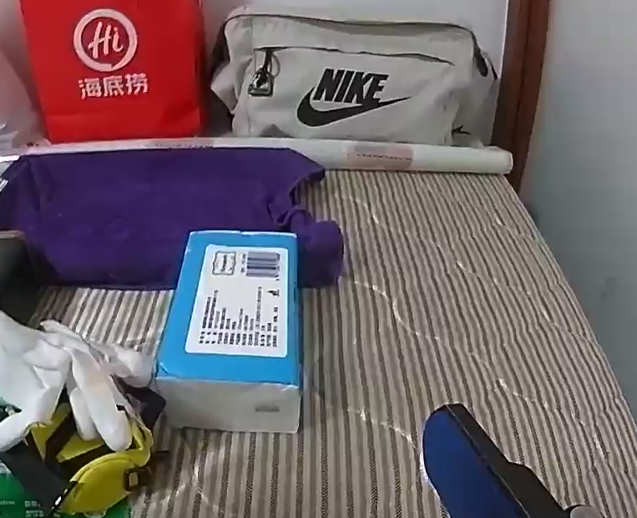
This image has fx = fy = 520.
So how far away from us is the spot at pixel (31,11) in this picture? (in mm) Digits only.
536
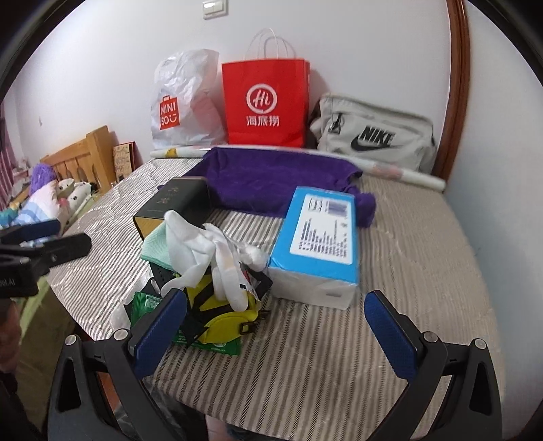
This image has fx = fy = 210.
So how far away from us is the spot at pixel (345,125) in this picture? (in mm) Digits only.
468
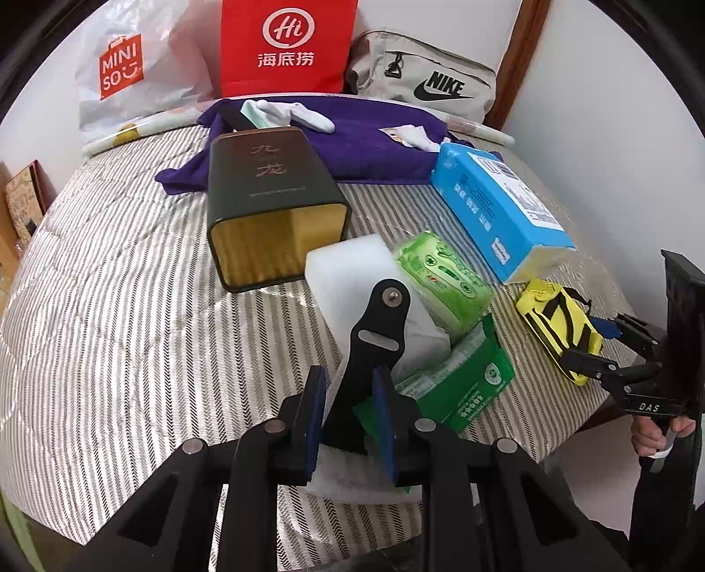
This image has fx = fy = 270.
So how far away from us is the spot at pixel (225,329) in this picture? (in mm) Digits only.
155
